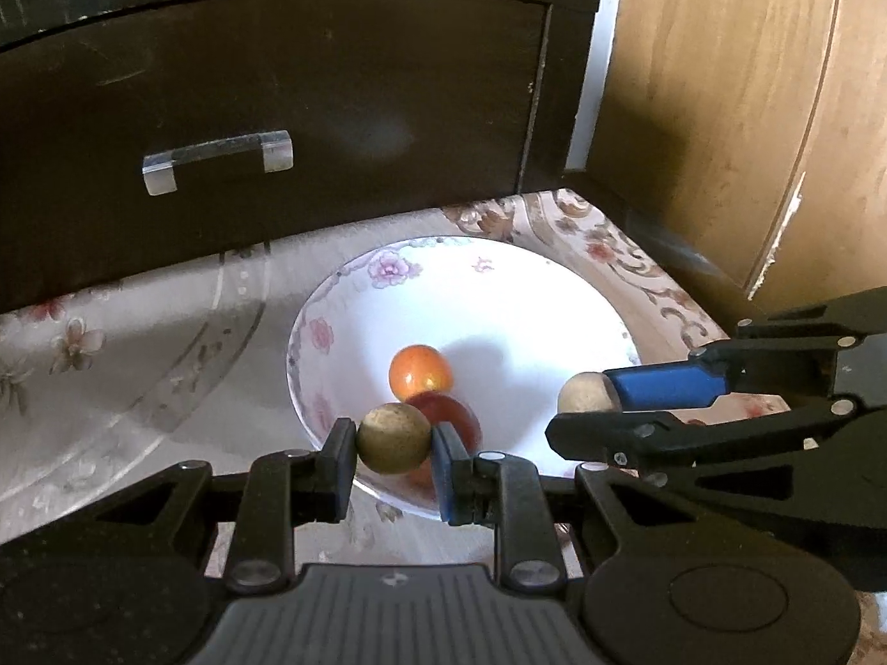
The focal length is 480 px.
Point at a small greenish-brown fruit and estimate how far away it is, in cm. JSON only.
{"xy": [395, 432], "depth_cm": 13.4}
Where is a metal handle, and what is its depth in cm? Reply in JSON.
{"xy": [274, 147], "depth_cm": 24.2}
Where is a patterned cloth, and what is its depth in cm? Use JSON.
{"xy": [46, 406], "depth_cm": 20.9}
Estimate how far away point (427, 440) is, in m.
0.137
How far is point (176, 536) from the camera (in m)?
0.066
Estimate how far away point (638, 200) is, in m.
0.745
